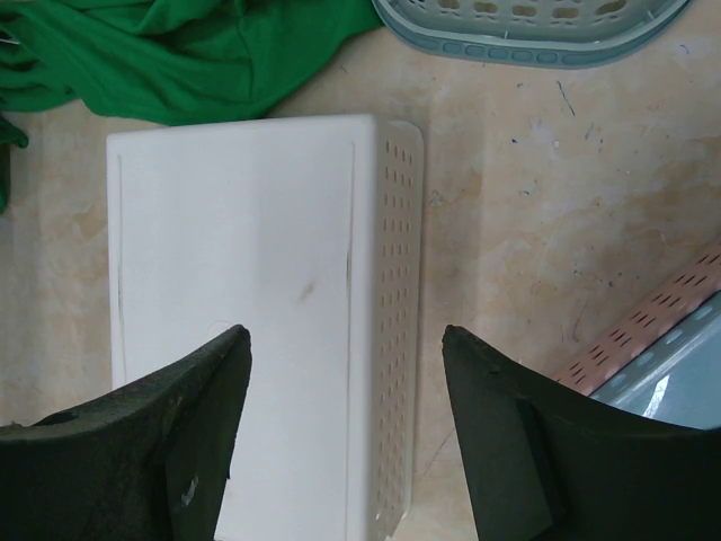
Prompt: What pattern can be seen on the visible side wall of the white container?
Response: It has rows of small holes running along it.

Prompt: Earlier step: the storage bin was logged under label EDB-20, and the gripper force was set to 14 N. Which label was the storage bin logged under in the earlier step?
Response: The storage bin was logged under label EDB-20.

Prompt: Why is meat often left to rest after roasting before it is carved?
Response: Resting helps the meat hold on to its juices when it is cut.

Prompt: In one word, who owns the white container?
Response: Unknown

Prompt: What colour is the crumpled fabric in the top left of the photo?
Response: Green

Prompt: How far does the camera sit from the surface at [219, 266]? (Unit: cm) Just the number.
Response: 26.8

